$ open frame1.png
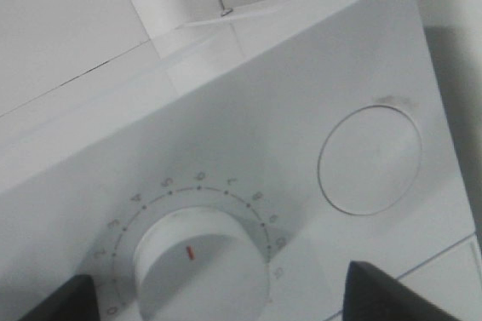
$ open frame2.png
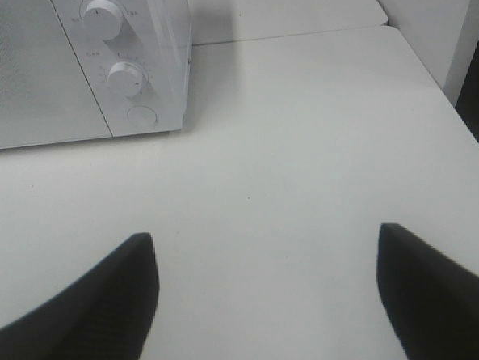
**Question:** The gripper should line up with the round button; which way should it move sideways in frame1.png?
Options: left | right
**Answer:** right

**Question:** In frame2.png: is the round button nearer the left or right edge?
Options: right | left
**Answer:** left

